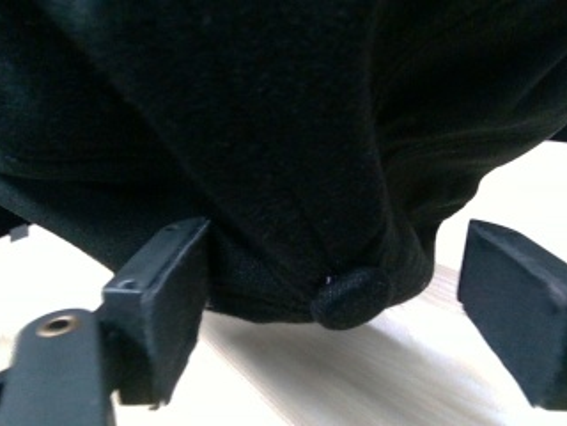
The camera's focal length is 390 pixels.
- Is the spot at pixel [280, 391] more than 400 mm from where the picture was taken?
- No
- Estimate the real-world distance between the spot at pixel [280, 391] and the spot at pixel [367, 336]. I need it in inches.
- 2.6 in
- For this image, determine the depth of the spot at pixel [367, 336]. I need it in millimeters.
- Approximately 248 mm.
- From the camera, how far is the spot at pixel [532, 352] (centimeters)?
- About 7.4 cm from the camera.
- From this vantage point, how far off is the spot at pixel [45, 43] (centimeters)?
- About 8.1 cm from the camera.
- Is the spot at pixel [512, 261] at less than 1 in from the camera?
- No
